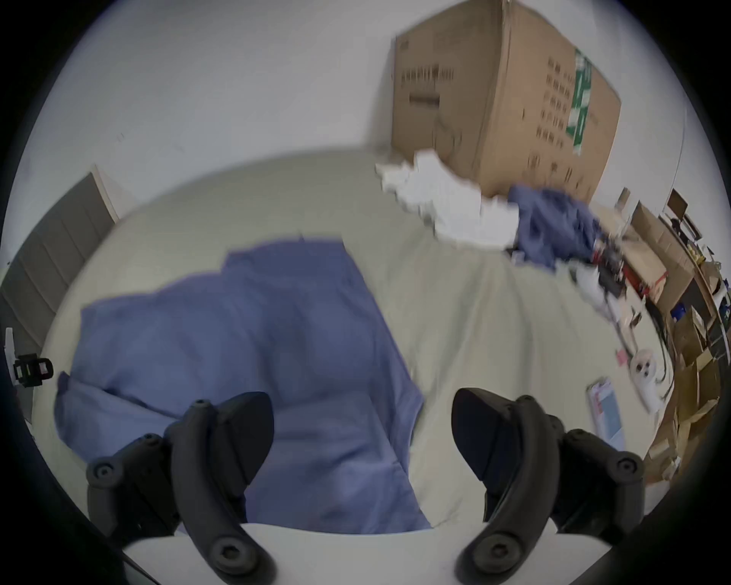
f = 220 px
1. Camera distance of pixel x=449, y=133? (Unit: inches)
Approximately 15.3 inches.
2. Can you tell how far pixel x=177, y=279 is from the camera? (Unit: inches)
10.7 inches, roughly.
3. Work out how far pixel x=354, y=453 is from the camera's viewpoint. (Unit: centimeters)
It's roughly 14.9 centimeters from the lens.
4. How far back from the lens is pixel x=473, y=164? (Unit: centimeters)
It's roughly 34.9 centimeters from the lens.
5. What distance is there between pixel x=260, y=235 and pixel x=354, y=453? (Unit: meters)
About 0.344 meters.
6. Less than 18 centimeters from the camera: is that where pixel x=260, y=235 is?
No.
